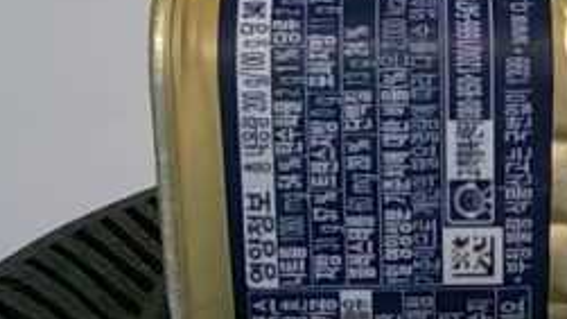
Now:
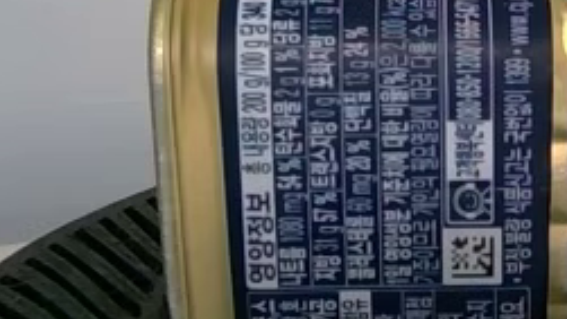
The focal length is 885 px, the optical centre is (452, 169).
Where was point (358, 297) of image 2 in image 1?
moved
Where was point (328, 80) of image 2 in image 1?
moved
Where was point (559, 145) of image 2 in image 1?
moved
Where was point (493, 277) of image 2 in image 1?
moved
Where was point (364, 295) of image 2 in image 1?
moved
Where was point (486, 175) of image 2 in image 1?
moved
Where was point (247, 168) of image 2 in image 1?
moved
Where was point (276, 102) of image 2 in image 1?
moved
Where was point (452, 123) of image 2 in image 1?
moved
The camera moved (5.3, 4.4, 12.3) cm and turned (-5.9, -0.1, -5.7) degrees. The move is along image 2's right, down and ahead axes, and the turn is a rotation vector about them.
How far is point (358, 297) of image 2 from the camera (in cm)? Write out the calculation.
Match in image 1: it moved, so can't triangulate
Depth by eye ≈ 9.9 cm
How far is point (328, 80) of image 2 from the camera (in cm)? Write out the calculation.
Match in image 1: it moved, so can't triangulate
Depth by eye ≈ 9.5 cm
